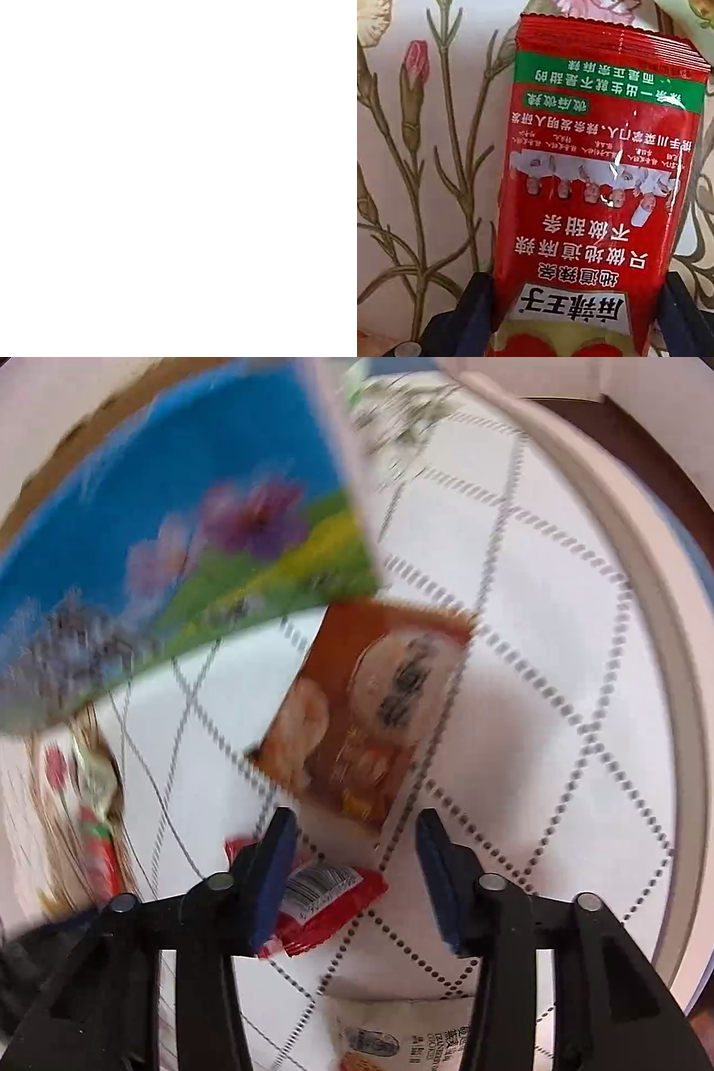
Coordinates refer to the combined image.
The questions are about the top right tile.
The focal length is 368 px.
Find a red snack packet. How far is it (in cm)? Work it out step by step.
Location: (601, 208)
Edge pixels: (499, 207), (677, 225)
Size in the image = sqrt((677 - 499)**2 + (225 - 207)**2) = 179 px
Real size ~ 4.8 cm
Distance from the camera = focal length * real size / size in the image = 368 * 4.8 / 179 = 9.9 cm
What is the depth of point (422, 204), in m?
0.10
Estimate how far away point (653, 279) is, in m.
0.10
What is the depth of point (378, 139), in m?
0.10
